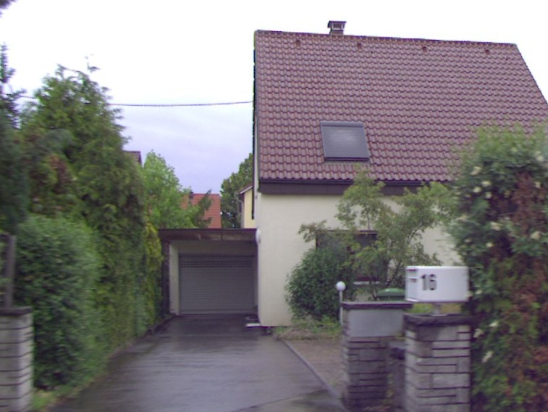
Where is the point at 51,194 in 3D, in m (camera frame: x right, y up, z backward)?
(-3.18, 0.15, -10.89)

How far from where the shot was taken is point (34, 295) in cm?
868

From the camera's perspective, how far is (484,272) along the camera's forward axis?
5.37 m

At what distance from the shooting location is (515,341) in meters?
4.99

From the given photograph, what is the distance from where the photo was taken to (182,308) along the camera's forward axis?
80.1 feet

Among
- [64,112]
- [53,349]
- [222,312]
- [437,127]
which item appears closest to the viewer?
[53,349]

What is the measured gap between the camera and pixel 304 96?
21.3 m

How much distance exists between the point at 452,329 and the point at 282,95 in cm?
1640

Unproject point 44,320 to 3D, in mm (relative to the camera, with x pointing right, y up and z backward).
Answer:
(-2605, -1270, -8611)

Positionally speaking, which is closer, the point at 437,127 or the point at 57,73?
the point at 57,73

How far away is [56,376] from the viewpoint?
889 cm

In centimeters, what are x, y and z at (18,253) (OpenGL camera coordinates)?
(-288, -53, -862)

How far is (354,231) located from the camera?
16521mm

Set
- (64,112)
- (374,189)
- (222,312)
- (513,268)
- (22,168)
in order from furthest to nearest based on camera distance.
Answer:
(222,312), (374,189), (64,112), (22,168), (513,268)

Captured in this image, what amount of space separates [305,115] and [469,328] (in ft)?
49.8

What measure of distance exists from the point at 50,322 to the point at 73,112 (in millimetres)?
6509

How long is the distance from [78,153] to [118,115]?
1045 millimetres

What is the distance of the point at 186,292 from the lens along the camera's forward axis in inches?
964

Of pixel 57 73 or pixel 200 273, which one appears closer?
pixel 57 73

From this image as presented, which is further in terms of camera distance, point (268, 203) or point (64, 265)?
point (268, 203)

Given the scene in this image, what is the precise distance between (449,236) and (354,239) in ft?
36.3

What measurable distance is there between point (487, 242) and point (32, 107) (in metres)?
8.86

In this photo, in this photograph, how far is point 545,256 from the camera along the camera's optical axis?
5.04 meters
